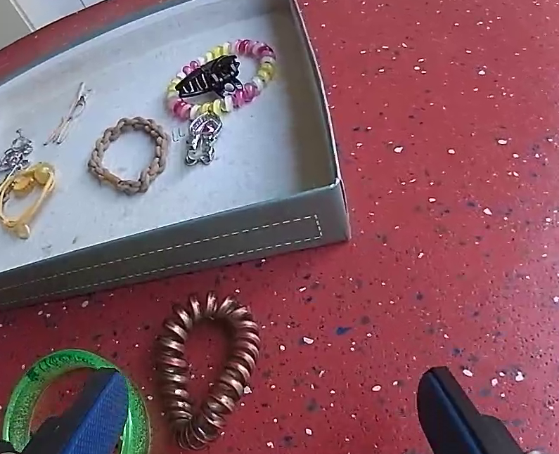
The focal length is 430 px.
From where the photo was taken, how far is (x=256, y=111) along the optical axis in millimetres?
231

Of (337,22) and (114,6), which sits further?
(114,6)

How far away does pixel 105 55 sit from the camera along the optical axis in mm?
304

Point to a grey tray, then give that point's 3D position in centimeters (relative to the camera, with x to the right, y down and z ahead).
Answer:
[142,266], at (-5.8, 1.6, 17.7)

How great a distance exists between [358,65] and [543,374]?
191 millimetres

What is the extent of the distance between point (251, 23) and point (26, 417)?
0.28 m

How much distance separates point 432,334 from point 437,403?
5.3 centimetres

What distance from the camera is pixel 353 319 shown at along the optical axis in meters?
0.16

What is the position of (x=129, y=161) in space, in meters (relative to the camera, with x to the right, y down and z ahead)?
(-0.085, -0.038, 0.235)

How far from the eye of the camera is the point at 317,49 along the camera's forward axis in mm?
258

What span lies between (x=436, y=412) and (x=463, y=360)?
0.05 m

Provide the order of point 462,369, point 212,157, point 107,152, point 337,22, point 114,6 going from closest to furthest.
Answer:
point 462,369, point 212,157, point 107,152, point 337,22, point 114,6

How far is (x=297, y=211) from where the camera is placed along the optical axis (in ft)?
0.51

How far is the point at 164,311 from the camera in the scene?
18.1 cm

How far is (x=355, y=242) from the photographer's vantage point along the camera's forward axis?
0.18m

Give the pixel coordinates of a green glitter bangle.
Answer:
(58, 364)

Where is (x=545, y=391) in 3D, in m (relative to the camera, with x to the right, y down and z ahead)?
(0.096, 0.057, 0.125)

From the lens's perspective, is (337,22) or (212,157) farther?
(337,22)

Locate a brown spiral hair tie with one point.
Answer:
[242,364]

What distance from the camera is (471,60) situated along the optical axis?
222 millimetres
